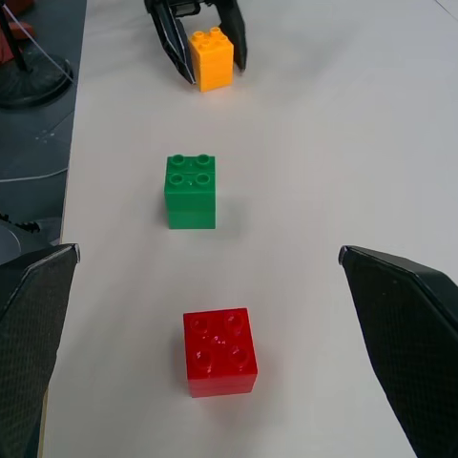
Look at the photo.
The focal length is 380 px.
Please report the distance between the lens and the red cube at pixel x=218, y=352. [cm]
16.8 centimeters
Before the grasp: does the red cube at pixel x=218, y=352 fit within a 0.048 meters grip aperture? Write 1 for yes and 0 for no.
1
